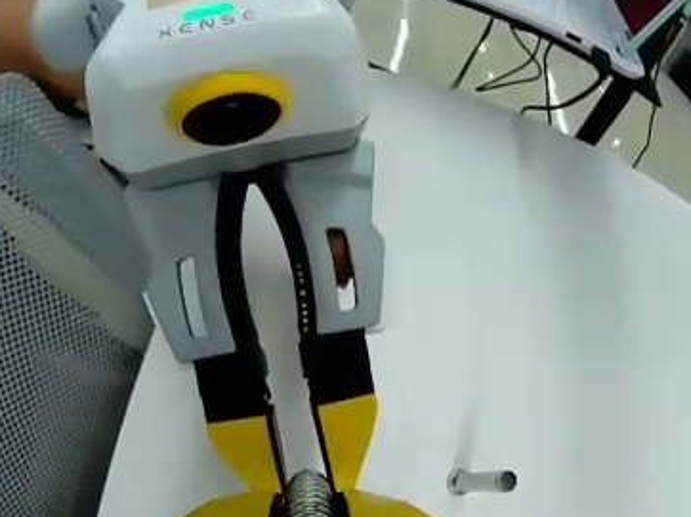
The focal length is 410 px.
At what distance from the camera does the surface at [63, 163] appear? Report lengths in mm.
approx. 172mm
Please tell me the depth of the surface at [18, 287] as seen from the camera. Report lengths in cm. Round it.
approx. 17cm
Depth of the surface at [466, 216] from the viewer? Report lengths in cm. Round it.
approx. 32cm
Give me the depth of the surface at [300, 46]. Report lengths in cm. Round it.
approx. 8cm
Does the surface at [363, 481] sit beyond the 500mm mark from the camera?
no
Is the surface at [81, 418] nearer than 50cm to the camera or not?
yes
